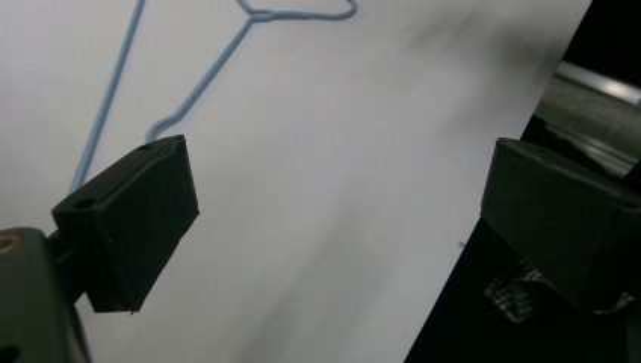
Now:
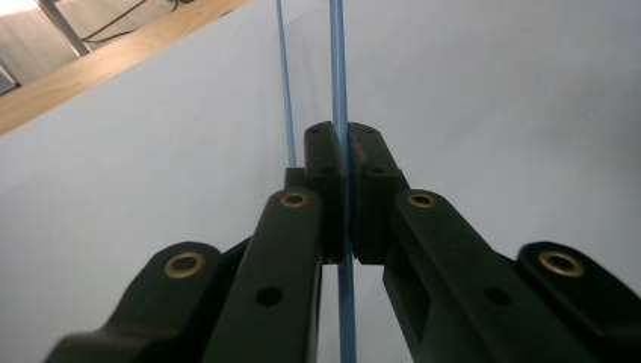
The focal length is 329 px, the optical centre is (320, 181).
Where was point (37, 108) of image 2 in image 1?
out of view
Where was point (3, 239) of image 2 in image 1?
out of view
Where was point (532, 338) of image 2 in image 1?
on the gripper
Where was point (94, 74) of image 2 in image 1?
out of view
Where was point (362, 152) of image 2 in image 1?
on the gripper
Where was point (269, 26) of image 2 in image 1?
out of view
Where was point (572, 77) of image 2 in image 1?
out of view
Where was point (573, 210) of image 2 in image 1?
[359, 40]
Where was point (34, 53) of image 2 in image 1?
out of view
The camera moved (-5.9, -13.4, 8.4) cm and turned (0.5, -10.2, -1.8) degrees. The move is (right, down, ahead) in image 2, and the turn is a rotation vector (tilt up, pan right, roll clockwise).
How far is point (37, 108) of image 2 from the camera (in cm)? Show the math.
In image 1: out of view, so can't triangulate
Depth: about 31.0 cm
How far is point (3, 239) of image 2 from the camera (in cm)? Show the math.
In image 1: out of view, so can't triangulate
Depth: about 20.5 cm
